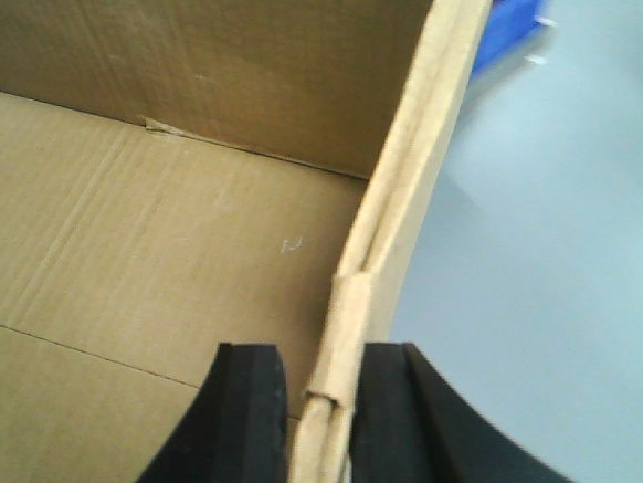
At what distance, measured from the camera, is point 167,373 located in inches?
11.20

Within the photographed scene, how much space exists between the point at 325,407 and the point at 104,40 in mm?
257

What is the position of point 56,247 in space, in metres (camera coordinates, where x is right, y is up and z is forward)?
(-0.154, -0.003, 0.317)

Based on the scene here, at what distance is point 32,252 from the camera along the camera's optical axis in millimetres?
316

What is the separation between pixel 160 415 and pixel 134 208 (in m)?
0.12

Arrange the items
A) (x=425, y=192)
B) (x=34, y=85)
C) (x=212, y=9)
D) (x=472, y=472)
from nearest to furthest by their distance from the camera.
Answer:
(x=472, y=472) < (x=425, y=192) < (x=212, y=9) < (x=34, y=85)

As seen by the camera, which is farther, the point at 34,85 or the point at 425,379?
the point at 34,85

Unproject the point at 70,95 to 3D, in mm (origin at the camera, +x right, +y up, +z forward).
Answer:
(-158, 92, 342)

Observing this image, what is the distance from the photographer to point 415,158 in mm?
118

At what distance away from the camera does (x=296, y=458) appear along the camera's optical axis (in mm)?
92

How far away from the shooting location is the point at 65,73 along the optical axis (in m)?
0.32

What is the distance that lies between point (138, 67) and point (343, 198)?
0.14 metres

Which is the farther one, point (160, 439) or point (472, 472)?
point (160, 439)

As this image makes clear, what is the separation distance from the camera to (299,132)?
0.31m

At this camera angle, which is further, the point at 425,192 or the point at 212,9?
the point at 212,9

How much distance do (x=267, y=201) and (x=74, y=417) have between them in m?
0.15

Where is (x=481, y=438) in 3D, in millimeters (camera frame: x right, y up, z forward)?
(21, -26, 73)

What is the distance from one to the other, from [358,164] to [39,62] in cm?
19.8

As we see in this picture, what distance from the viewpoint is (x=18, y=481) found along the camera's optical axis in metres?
0.26

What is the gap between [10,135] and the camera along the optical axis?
352 millimetres

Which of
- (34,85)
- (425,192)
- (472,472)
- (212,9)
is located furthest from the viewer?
(34,85)

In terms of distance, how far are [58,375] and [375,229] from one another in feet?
0.78

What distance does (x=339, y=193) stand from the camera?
0.33 meters
